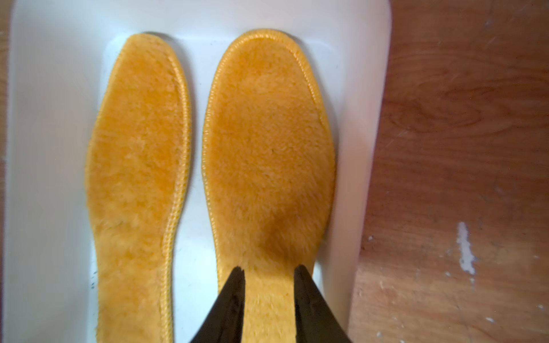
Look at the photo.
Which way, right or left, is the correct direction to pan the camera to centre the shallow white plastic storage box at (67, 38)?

left

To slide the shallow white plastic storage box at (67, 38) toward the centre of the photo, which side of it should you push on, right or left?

left

